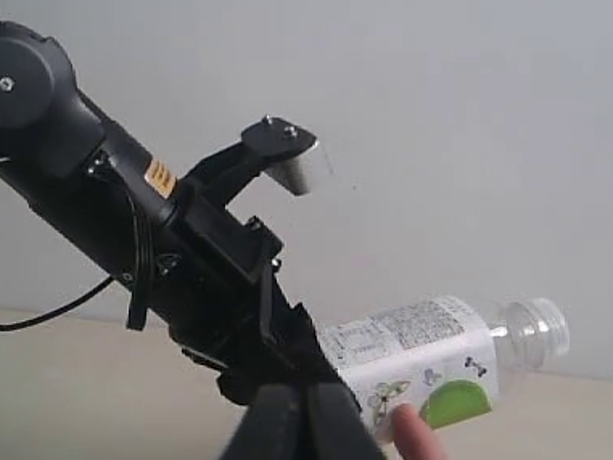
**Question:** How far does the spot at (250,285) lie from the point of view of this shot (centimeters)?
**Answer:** Around 38.1 centimeters

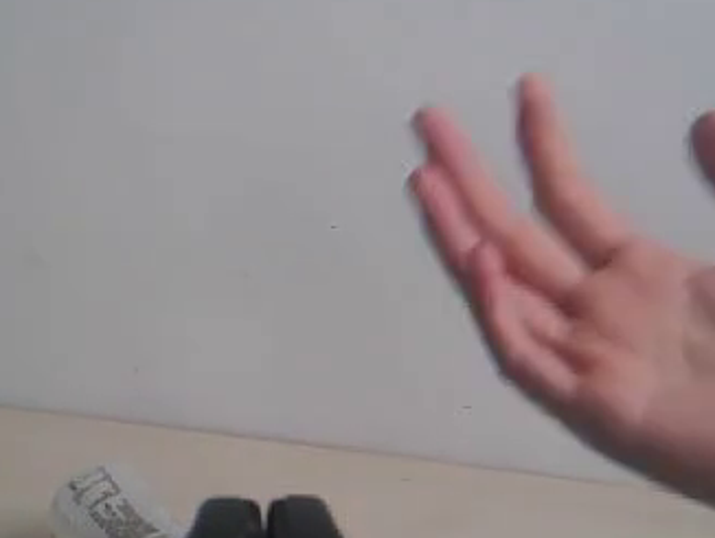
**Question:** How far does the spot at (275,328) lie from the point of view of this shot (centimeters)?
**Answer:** Around 76.1 centimeters

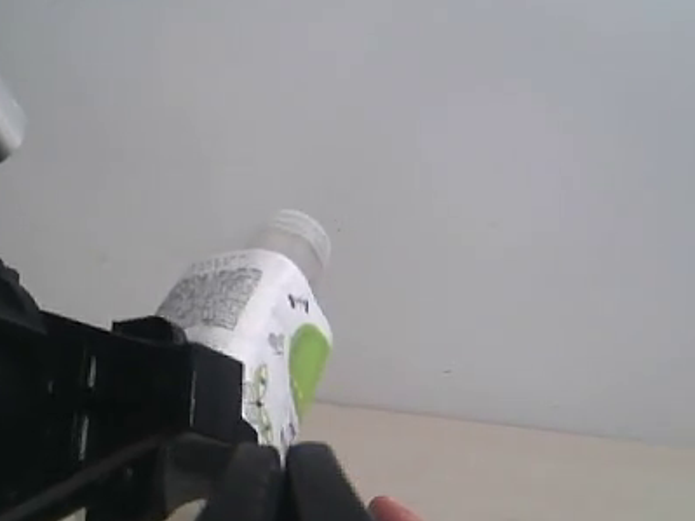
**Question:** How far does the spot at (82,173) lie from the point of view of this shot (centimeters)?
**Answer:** Around 73.1 centimeters

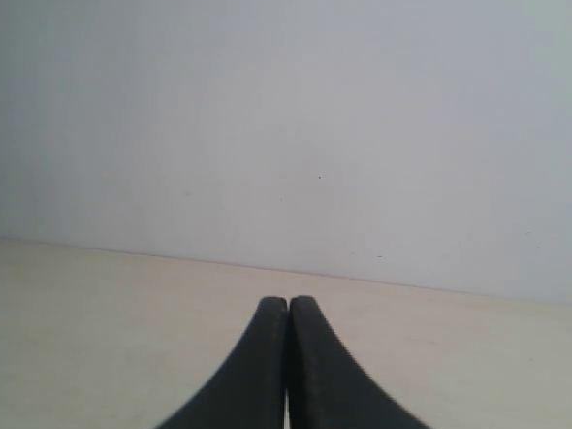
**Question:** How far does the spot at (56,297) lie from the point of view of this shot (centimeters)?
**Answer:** Around 69.0 centimeters

